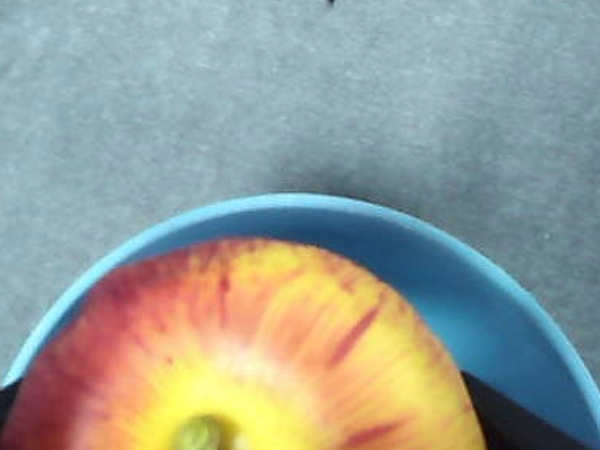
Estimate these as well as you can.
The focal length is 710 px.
Estimate how far from the lens the spot at column 352, row 191 is. Round it. Answer in a sentence.
Answer:
The photo places the spot at column 352, row 191 at a depth of 0.20 m.
Distance between the blue bowl at column 357, row 232 and the spot at column 311, row 225 please
Round it. Answer in a sentence.
Answer:
A straight line from the blue bowl at column 357, row 232 to the spot at column 311, row 225 would be 0.01 m long.
Guess how far the blue bowl at column 357, row 232 is from the lens. Round it. Answer in a sentence.
Answer:
From where the picture was taken, the blue bowl at column 357, row 232 is about 0.15 m away.
Tell me if the spot at column 438, row 296 is farther away than the spot at column 513, row 73. Return a boolean.
Answer:
False
